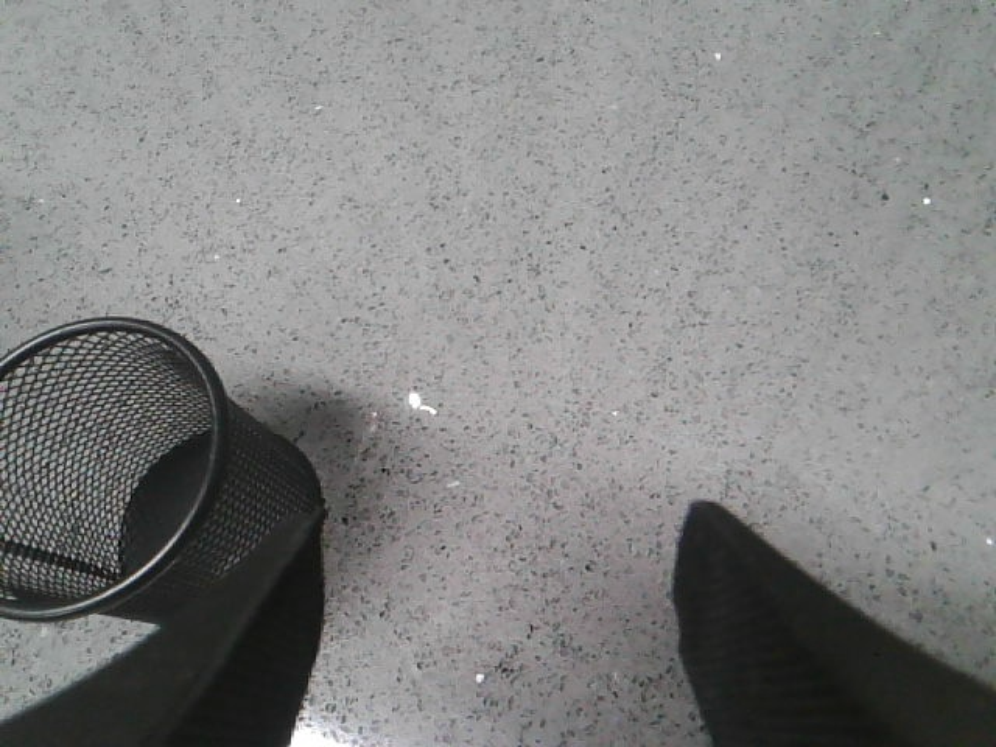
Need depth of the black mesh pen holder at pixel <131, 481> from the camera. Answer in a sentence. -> Seen from the camera, the black mesh pen holder at pixel <131, 481> lies at a depth of 30.7 centimetres.
